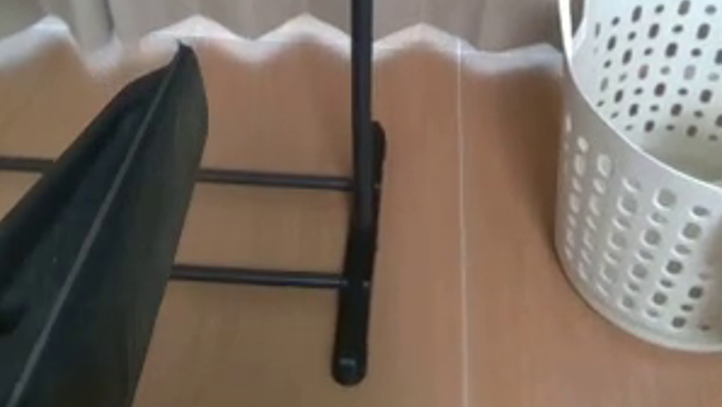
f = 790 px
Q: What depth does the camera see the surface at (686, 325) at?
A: 923 mm
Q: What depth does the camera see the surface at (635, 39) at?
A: 1003 mm
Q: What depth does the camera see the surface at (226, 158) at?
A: 1210 mm
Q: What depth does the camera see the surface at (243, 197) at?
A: 1164 mm
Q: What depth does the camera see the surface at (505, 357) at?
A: 998 mm
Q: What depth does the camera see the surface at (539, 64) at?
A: 1348 mm
